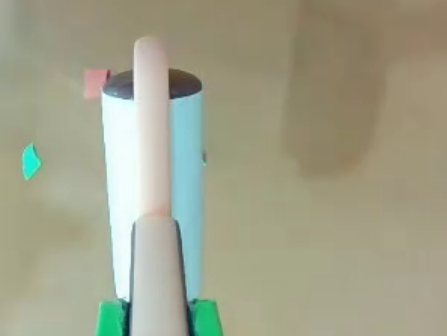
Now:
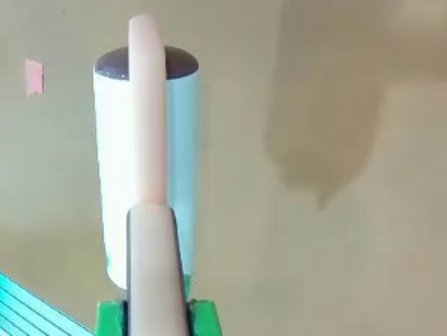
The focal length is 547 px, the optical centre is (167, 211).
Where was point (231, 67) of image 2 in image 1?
[366, 277]
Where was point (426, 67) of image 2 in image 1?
out of view
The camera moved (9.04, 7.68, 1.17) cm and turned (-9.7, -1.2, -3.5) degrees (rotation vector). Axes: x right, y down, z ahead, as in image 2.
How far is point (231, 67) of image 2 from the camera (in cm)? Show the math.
Match in image 1: (366, 277)
Lens distortion: too large to triangulate
Depth ≈ 30.7 cm
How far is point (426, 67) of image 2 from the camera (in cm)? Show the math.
Match in image 1: out of view, so can't triangulate
Depth ≈ 23.2 cm
